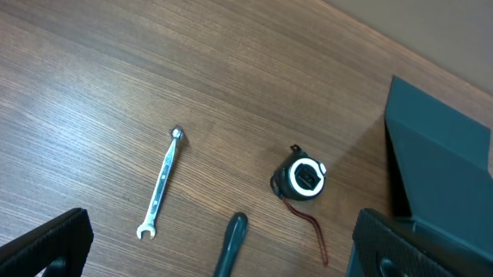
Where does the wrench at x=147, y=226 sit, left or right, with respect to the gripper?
left
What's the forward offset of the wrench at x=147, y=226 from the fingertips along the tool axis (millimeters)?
approximately 152 millimeters
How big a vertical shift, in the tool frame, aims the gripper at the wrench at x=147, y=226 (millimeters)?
163 millimeters down
